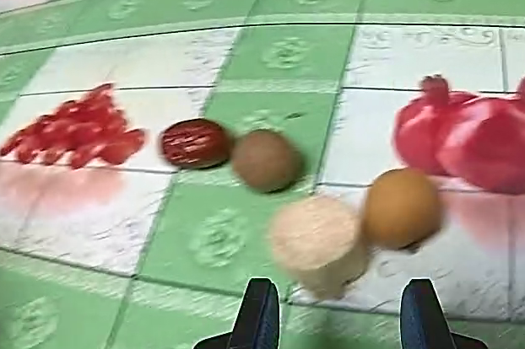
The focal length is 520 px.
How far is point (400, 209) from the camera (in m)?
0.151
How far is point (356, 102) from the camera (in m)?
0.210
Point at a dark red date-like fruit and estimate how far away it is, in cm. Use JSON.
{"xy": [195, 142], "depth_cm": 19.2}
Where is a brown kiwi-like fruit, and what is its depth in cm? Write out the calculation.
Pixel: (267, 160)
Edges: (240, 135), (292, 187)
Size in the image = √((292 − 240)² + (187 − 135)²) = 74 px
Physical size ≈ 2.6 cm
Distance from the camera = focal length × physical size ÷ size in the image = 520 × 2.6 ÷ 74 = 18.3 cm
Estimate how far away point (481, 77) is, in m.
0.207
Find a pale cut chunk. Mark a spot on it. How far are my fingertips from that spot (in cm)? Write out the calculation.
Where the fingertips would meet: at (335, 309), depth ≈ 12.9 cm
Pale cut chunk: at (316, 244), depth ≈ 14.8 cm
Ahead = object depth − fingertip depth = 14.8 − 12.9 = 1.9 cm
Right of the fingertips ≈ -0.5 cm
Down from the fingertips ≈ -1.4 cm
Distance = √(ahead² + right² + down²) = √(1.9² + (-0.5)² + (-1.4)²) = 2.4 cm
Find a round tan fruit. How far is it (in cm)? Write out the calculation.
Pixel: (400, 206)
Edges: (362, 207), (446, 212)
Size in the image = √((446 − 362)² + (212 − 207)²) = 84 px
Physical size ≈ 2.6 cm
Distance from the camera = focal length × physical size ÷ size in the image = 520 × 2.6 ÷ 84 = 16.1 cm
